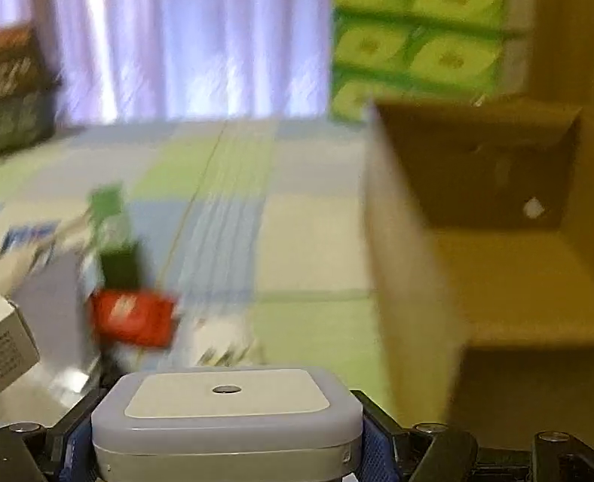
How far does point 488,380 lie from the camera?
19.6 centimetres

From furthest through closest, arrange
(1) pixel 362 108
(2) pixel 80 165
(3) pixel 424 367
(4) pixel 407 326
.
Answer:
(1) pixel 362 108
(2) pixel 80 165
(4) pixel 407 326
(3) pixel 424 367

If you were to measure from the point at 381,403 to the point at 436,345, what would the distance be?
12.9 cm

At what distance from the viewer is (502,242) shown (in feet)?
1.71

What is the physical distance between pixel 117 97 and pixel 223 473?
1683 mm

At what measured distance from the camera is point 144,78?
1.62 meters

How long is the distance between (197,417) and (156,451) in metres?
0.01

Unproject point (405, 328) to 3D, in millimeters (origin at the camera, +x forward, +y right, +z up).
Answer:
(296, 58, -46)

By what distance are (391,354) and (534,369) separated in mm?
153

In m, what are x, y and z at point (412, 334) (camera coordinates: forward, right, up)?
(0.278, 0.059, -0.046)

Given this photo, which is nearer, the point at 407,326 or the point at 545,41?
the point at 407,326

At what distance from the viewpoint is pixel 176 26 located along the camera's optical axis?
5.148ft

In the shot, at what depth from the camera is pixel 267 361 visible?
0.38 meters

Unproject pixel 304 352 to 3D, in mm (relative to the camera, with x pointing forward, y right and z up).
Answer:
(384, 6, -76)

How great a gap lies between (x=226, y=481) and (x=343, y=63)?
2.430 ft

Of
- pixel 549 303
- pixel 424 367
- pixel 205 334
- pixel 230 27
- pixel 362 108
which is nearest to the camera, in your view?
pixel 424 367

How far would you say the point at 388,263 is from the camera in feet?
1.17

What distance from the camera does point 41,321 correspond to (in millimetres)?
321

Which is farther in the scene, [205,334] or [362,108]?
[362,108]

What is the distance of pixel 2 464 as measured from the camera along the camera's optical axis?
0.07 meters

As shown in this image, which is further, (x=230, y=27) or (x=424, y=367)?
(x=230, y=27)

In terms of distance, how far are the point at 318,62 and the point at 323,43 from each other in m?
0.06

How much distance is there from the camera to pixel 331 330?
1.324 feet
